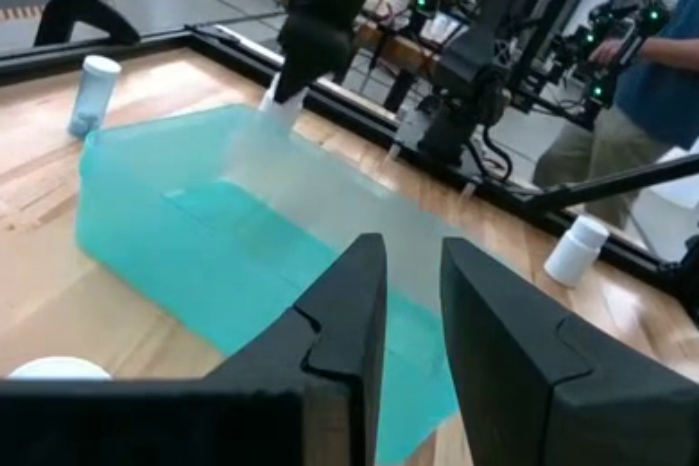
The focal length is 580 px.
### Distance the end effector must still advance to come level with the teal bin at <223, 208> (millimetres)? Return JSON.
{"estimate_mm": 325}

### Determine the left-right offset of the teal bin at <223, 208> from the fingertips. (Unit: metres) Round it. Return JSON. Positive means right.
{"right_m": -0.12}

